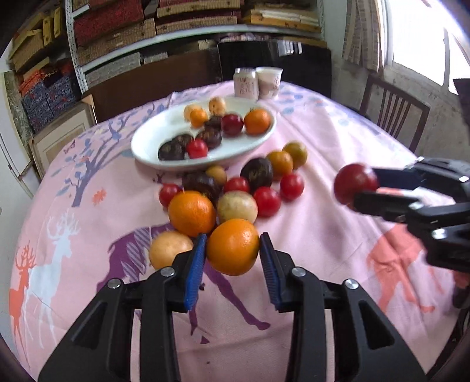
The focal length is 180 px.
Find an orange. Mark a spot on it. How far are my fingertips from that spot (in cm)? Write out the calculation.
Where the fingertips would meet: at (231, 240), depth ≈ 13.1 cm
Orange: at (233, 246), depth ≈ 10.7 cm
Ahead = object depth - fingertip depth = 10.7 - 13.1 = -2.4 cm
Right of the fingertips ≈ 0.1 cm
Down from the fingertips ≈ -0.3 cm
Distance = √(ahead² + right² + down²) = √((-2.4)² + 0.1² + (-0.3)²) = 2.4 cm
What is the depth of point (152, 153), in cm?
28.0
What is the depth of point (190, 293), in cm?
6.9
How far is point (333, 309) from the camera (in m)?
0.061
